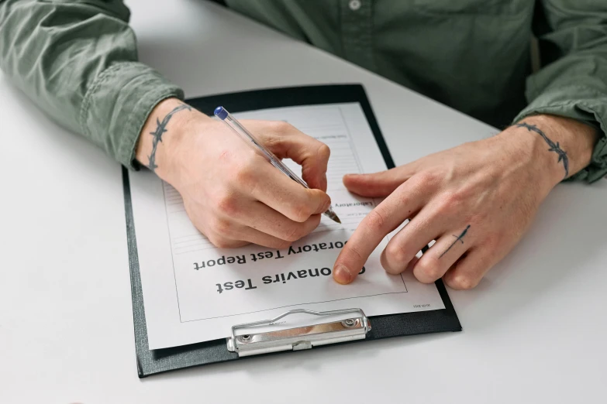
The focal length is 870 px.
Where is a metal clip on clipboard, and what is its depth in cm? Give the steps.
Position in the image: (300, 333)
Endpoints: (227, 344), (370, 323)
Apparent span = √((370 - 227)² + (344 - 323)²) = 145 px
True span ≈ 10.4 cm
Distance from the camera = focal length × true span / apparent span = 870 × 10.4 / 145 = 62.4 cm
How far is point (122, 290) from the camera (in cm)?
66.4
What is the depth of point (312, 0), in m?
0.891
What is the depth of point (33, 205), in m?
0.729
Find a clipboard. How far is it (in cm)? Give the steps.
Position in the image: (292, 335)
Endpoints: (250, 356), (336, 87)
Apparent span = √((336 - 250)² + (356 - 87)²) = 282 px
True span ≈ 20.7 cm
Distance from the camera = focal length × true span / apparent span = 870 × 20.7 / 282 = 63.9 cm
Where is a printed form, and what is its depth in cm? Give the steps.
Position in the image: (262, 272)
Endpoints: (143, 291), (378, 200)
Apparent span = √((378 - 143)² + (291 - 200)²) = 252 px
True span ≈ 19.6 cm
Distance from the camera = focal length × true span / apparent span = 870 × 19.6 / 252 = 67.7 cm
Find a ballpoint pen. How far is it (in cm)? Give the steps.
Position in the image: (263, 152)
Endpoints: (215, 109), (339, 220)
Apparent span = √((339 - 215)² + (220 - 109)²) = 166 px
True span ≈ 13.0 cm
Distance from the camera = focal length × true span / apparent span = 870 × 13.0 / 166 = 68.1 cm
